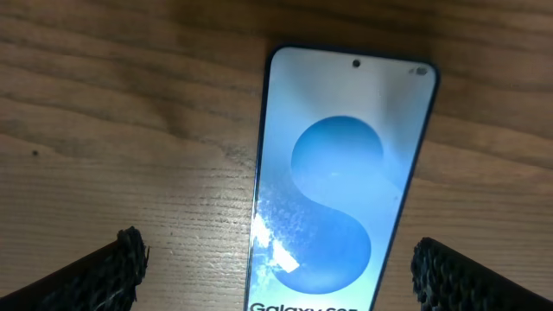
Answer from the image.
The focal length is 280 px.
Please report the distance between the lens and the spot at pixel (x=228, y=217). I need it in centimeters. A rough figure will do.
About 15 cm.

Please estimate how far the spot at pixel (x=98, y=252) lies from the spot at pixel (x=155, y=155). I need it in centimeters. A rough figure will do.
About 6 cm.

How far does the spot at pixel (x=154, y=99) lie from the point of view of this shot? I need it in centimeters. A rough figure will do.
About 13 cm.

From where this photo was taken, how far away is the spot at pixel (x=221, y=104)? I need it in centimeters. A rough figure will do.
About 13 cm.

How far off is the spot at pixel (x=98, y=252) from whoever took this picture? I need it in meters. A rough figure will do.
About 0.08 m.

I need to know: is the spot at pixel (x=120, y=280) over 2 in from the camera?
Yes.

